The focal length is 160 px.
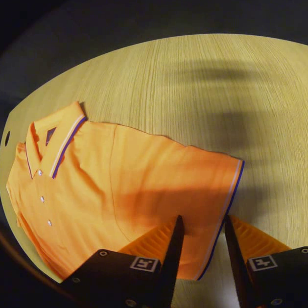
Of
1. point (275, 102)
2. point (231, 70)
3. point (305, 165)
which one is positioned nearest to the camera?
point (305, 165)

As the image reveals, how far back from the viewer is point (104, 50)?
0.255 meters

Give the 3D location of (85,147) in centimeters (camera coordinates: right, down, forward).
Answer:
(-8.6, -0.8, 18.3)

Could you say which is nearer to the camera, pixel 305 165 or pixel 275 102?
pixel 305 165

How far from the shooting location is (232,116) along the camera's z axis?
14.7cm

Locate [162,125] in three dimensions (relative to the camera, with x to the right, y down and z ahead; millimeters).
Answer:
(8, -36, 170)

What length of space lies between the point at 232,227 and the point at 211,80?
185mm

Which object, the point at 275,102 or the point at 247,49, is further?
the point at 247,49

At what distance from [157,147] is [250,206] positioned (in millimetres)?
116

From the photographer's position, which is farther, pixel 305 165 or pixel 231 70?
pixel 231 70

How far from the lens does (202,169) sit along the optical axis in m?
0.143

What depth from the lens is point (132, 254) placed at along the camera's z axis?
82 millimetres

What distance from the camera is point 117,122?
0.621 ft

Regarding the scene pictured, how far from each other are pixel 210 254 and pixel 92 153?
0.176m

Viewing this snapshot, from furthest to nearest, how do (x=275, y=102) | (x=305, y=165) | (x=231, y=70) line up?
1. (x=231, y=70)
2. (x=275, y=102)
3. (x=305, y=165)

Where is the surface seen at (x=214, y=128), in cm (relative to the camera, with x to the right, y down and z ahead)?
(6.1, -2.9, 15.0)

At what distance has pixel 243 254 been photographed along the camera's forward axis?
64 millimetres

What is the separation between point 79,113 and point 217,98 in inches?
7.36

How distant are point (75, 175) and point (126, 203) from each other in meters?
0.077

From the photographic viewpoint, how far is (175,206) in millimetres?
143

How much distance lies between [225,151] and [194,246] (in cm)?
11.2

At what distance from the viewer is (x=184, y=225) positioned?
13.3 centimetres

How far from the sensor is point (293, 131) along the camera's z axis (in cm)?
11.9
